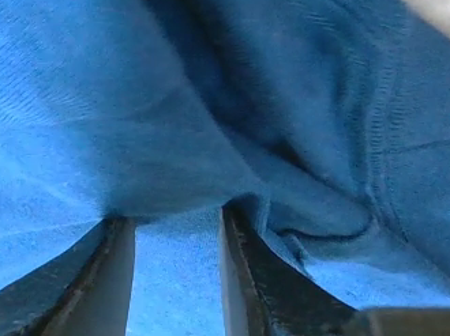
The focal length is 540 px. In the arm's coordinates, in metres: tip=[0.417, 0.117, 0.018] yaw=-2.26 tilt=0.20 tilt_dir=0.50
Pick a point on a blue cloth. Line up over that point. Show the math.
Blue cloth: pixel (70, 27)
Going straight down, the gripper lands at: (176, 217)
Error right in the image ≈ -0.019 m
Error up in the image ≈ 0.059 m
Image right, in the arm's axes = (cos(yaw), sin(yaw)) = (cos(-2.26), sin(-2.26)) = (-0.636, -0.772)
Image up, in the arm's axes = (-sin(yaw), cos(yaw)) = (0.772, -0.636)
Move = error right · image right + error up · image up = -0.019 · (-0.636, -0.772) + 0.059 · (0.772, -0.636) = (0.058, -0.023) m
New position = tip + move = (0.417, 0.117) + (0.058, -0.023) = (0.475, 0.094) m
Distance to move = √(0.058² + (-0.023)²) = 0.062 m
Lined up to begin with (within 0.02 m)? 0.062 ≥ 0.02, so no
